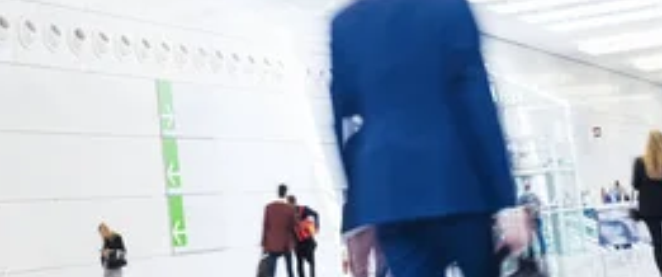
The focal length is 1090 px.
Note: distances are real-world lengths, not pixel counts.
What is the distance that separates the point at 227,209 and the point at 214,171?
763 mm

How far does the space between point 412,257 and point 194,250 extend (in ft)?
52.4

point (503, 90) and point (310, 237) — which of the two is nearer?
point (310, 237)

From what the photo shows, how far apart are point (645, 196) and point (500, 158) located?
8915 mm

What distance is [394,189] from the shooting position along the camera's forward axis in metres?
3.37

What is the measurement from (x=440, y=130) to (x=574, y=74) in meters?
36.0

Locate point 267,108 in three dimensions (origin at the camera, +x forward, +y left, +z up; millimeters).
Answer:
(21804, 1261, 600)

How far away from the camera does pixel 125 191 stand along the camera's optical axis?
17836mm

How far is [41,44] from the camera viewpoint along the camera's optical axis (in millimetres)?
16847

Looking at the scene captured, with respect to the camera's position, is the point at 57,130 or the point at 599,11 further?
the point at 599,11

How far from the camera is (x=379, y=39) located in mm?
3511

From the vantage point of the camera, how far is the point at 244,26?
70.6ft

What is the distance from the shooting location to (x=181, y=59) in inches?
773

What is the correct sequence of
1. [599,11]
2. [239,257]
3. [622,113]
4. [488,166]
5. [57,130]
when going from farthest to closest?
1. [622,113]
2. [599,11]
3. [239,257]
4. [57,130]
5. [488,166]

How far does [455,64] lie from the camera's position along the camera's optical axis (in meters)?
3.50

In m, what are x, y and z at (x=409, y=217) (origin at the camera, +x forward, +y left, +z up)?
(3.35, -0.24, -0.24)

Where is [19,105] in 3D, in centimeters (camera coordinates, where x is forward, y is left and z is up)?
(1627, 463, 48)

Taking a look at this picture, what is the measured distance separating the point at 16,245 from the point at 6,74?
252cm

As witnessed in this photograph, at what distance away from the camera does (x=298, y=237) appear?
16627mm

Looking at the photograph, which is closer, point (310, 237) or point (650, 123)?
point (310, 237)

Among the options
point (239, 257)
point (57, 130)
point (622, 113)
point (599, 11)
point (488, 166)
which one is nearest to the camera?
point (488, 166)

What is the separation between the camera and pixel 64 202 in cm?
1664

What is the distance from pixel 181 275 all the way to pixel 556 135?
1885 cm
